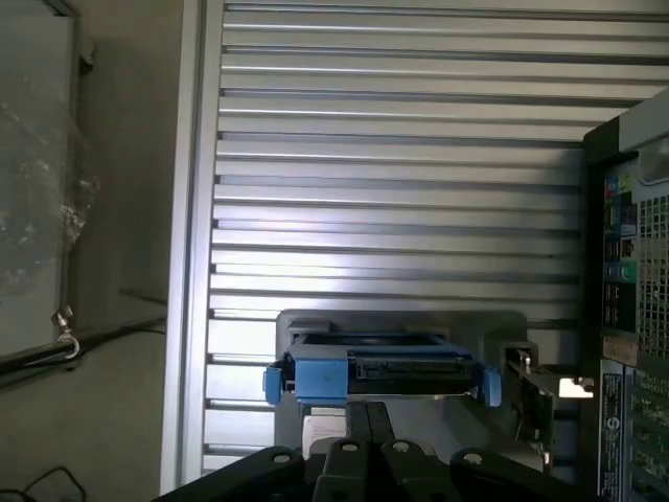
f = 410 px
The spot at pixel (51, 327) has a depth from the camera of 42.9 inches.
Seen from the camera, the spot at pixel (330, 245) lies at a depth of 14.3 inches.
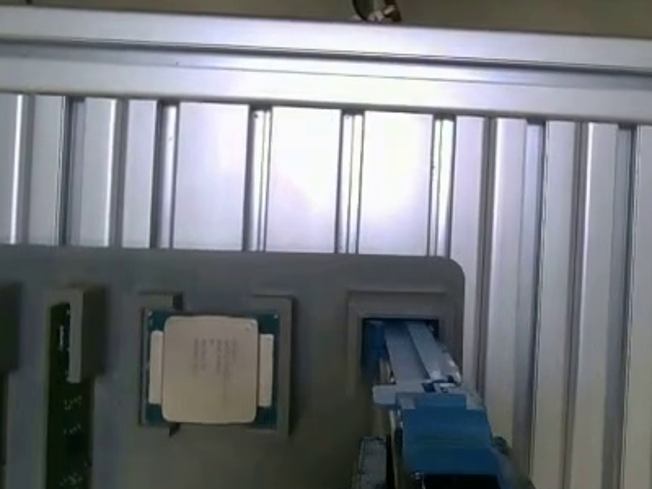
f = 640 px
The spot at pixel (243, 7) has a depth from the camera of 43.9 inches.
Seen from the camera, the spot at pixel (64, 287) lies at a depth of 10.2 inches.
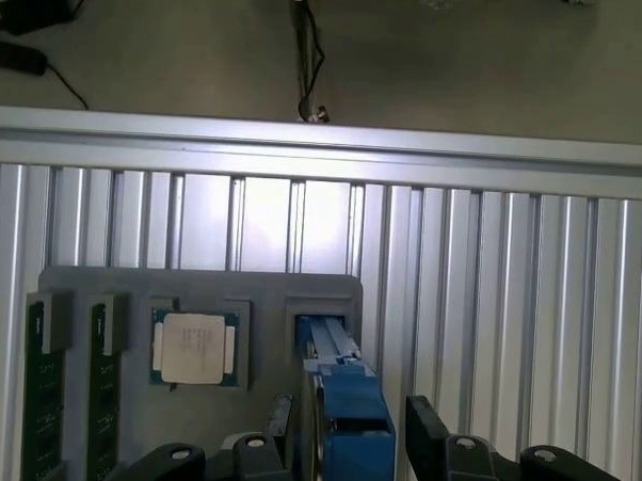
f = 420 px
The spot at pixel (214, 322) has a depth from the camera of 9.9 inches.
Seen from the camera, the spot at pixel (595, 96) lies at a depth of 46.0 inches.
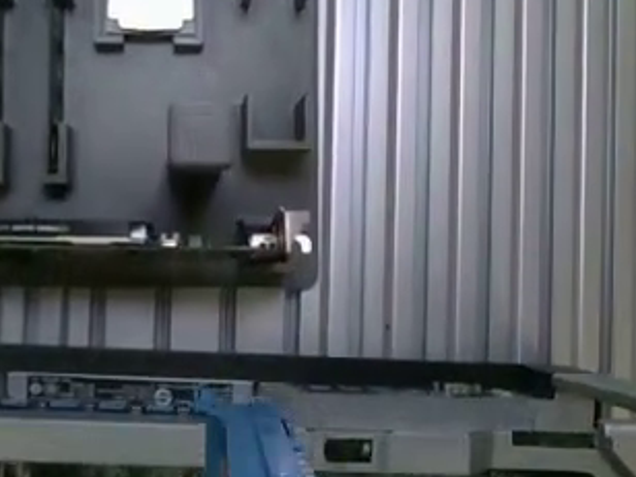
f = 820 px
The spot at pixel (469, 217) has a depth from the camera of 20.4 inches.
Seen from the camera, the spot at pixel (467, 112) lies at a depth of 20.6 inches.
